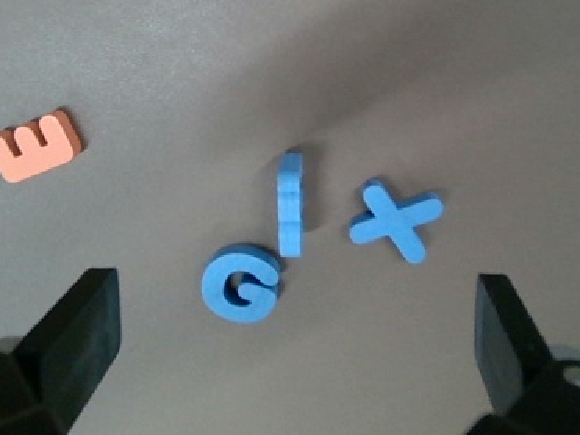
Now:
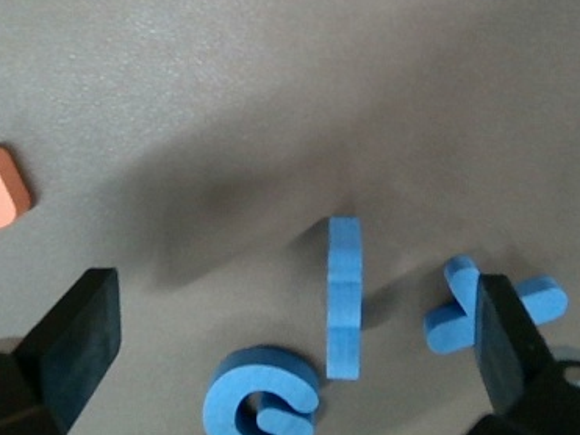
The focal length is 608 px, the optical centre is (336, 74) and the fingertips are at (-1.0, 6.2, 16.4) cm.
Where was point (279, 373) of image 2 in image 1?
[251, 259]
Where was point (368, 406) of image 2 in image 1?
[312, 282]
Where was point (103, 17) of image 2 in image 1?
[129, 21]
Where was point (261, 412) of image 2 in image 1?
[240, 285]
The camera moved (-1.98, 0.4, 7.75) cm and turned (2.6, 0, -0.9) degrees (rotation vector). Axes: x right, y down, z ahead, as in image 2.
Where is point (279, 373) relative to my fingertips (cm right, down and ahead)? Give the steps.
Same point in image 1: (251, 259)
Lens distortion: small
Corrected for the turn = (251, 259) rotated by (-2.6, 0, 0.9) degrees = (247, 288)
Shift in y = 288 − 373 = -85 px
Pixels from centre = 288 − 74 = 214 px
Depth = (focal length × move down − pixels from centre × move ahead) / shift = (608 × 0.4 − 214 × 7.75) / (-85) = (243.2 − 1658.5) / (-85) = -1415.3 / (-85) = 16.7 cm
Right of the camera = (x − centre x) × depth / focal length = (279 − 336) × 16.7 / 608 = -1.6 cm
Down from the camera = (y − centre y) × depth / focal length = (373 − 74) × 16.7 / 608 = 8.2 cm
Offset = (right, down, depth) − fingertips = (-1.6, 8.2, 16.7) − (-1.0, 6.2, 16.4) = (-0.6, 2.0, 0.3) cm
Would the fingertips close on that exact spot? no
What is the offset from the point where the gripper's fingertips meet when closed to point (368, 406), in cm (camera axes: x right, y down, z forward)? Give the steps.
Same point in image 1: (312, 282)
Lens distortion: small
Corrected for the turn = (312, 282) rotated by (-2.6, 0, 0.9) degrees = (308, 313)
Shift in y = 313 − 406 = -93 px
Pixels from centre = 313 − 74 = 239 px
Depth = (focal length × move down − pixels from centre × move ahead) / shift = (608 × 0.4 − 239 × 7.75) / (-93) = (243.2 − 1852.25) / (-93) = -1609.05 / (-93) = 17.3 cm
Right of the camera = (x − centre x) × depth / focal length = (368 − 336) × 17.3 / 608 = 0.9 cm
Down from the camera = (y − centre y) × depth / focal length = (406 − 74) × 17.3 / 608 = 9.4 cm
Offset = (right, down, depth) − fingertips = (0.9, 9.4, 17.3) − (-1.0, 6.2, 16.4) = (1.9, 3.2, 0.9) cm
Would the fingertips close on that exact spot? no
